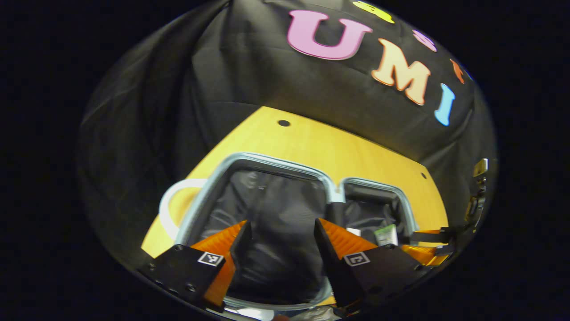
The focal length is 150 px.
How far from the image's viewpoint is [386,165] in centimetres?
49.4

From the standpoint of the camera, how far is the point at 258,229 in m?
0.211

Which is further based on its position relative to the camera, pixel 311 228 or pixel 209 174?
pixel 209 174

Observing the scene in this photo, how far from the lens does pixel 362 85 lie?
420mm

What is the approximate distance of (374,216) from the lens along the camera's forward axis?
0.281m

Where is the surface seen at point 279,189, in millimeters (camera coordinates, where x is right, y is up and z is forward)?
(-9, -56, 271)

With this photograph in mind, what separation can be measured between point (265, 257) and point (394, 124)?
755 mm

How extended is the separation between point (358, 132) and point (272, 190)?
0.549 meters

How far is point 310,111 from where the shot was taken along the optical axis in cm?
57.8

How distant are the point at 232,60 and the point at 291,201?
637mm

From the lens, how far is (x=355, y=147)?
0.529 m

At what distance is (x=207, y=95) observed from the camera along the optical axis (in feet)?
1.736

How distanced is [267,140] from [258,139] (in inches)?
1.05

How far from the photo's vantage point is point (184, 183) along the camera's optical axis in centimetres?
24.5

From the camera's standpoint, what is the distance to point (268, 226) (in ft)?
0.718

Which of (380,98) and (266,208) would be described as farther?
(380,98)

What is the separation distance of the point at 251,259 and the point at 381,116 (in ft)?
2.368

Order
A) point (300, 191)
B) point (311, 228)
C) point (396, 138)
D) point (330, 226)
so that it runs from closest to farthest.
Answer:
point (330, 226), point (311, 228), point (300, 191), point (396, 138)

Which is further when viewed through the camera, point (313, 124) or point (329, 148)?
point (313, 124)

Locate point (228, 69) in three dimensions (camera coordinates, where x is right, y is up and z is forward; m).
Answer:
(-0.240, 0.460, 0.452)

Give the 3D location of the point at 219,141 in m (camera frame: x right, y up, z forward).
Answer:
(-0.358, 0.139, 0.717)

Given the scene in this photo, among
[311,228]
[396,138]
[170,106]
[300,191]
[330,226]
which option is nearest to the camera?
[330,226]

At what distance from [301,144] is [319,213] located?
0.915 ft
